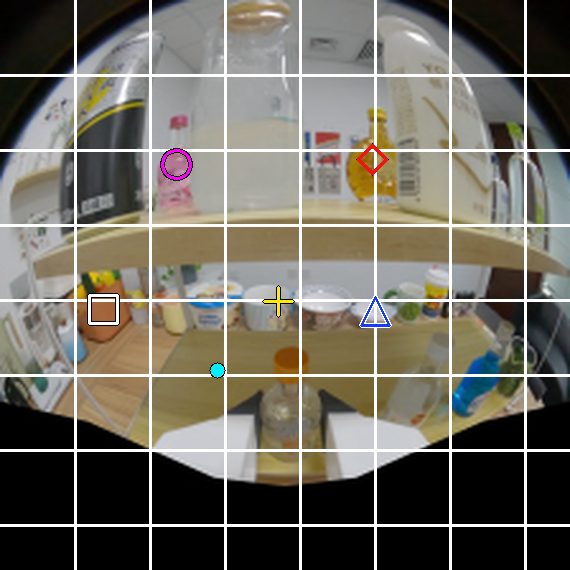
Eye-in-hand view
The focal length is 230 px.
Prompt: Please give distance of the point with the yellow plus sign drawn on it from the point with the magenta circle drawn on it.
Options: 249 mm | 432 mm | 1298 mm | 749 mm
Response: 432 mm

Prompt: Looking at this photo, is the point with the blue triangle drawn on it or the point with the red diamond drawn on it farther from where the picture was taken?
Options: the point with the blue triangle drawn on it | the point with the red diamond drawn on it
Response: the point with the blue triangle drawn on it

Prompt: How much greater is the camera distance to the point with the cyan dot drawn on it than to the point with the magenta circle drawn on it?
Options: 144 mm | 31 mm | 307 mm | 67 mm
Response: 67 mm

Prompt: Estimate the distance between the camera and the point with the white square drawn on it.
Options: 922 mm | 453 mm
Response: 453 mm

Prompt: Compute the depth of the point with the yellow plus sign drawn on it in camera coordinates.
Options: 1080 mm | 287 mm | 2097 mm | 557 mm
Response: 557 mm

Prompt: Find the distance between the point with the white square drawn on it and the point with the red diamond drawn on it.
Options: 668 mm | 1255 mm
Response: 668 mm

